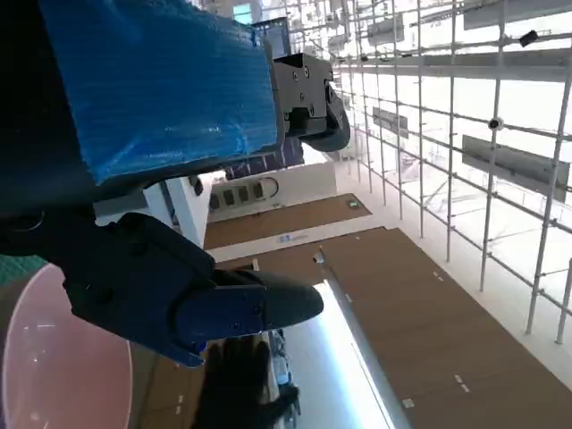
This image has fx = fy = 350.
How far is the spot at pixel (511, 152) from me, looking through this camera?

Roughly 2.70 meters.

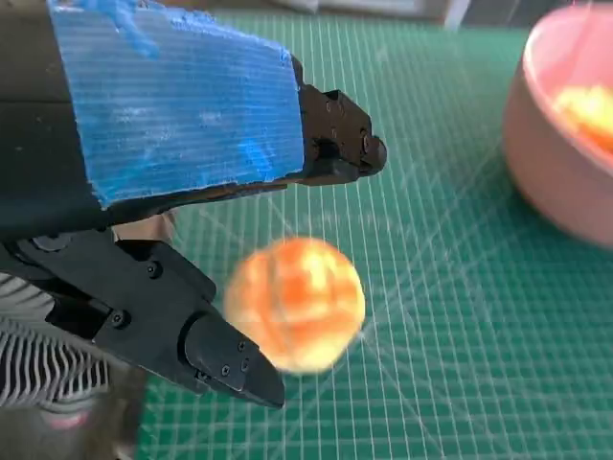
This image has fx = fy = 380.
How far is the roll at (294, 305) from me, looking through this camera?

Roughly 0.18 meters.

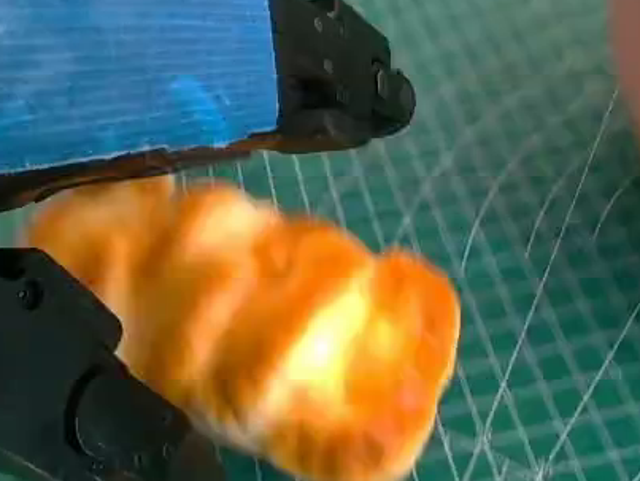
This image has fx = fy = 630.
How far is the roll at (283, 338) from me, looking through this camera?

Roughly 0.13 meters.

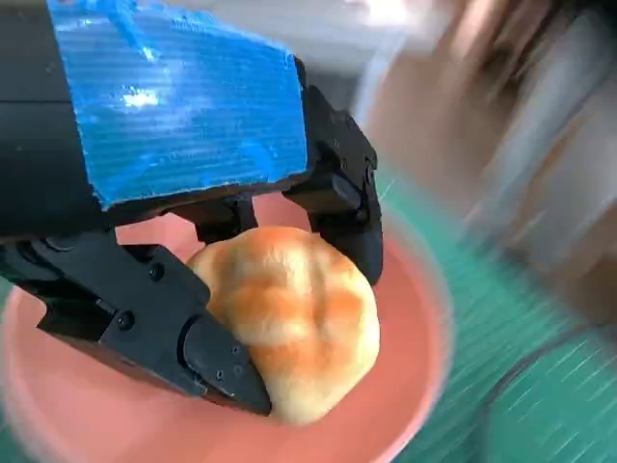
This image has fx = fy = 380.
How far is the spot at pixel (305, 413) from me, looking through this camera?

Roughly 0.12 meters.

